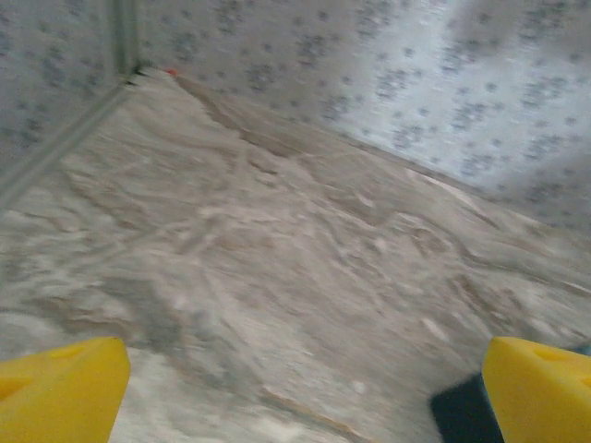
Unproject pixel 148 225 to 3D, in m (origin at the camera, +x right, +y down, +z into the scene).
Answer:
(-0.152, 0.004, 0.363)

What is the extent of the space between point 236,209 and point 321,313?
148mm

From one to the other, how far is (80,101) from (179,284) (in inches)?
12.19

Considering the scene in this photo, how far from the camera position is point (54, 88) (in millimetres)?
431

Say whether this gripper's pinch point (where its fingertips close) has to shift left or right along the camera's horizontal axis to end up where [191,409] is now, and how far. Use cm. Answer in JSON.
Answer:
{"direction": "left", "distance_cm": 8.5}

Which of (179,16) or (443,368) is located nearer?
(443,368)

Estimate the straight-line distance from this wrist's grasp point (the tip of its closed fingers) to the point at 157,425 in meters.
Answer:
0.231

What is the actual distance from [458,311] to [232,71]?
17.38 inches

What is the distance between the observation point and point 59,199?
352 millimetres

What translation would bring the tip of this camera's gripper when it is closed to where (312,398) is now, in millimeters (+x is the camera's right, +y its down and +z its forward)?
(9, 115, 214)

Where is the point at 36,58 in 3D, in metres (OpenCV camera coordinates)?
(-0.286, -0.178, 0.389)

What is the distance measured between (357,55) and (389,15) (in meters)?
0.060

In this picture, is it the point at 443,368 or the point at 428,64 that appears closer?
the point at 443,368

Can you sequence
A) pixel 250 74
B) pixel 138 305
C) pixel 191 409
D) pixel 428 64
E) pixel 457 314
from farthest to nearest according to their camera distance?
pixel 250 74 → pixel 428 64 → pixel 457 314 → pixel 138 305 → pixel 191 409

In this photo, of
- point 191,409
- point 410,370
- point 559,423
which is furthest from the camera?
point 410,370

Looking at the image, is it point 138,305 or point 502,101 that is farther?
point 502,101

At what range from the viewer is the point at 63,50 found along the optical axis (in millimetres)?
422

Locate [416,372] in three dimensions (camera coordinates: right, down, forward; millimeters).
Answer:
(112, 146, 349)

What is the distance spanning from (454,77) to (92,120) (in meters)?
0.453

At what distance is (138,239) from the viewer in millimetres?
350

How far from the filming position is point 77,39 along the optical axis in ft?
1.435

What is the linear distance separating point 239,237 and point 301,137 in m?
0.205

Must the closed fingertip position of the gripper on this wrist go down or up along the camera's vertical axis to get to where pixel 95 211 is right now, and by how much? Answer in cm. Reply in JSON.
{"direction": "up", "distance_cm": 4.5}

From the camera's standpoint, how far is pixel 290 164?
47.8cm

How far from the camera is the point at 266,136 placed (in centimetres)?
50.0

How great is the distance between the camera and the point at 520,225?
54.3 cm

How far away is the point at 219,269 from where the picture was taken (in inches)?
14.02
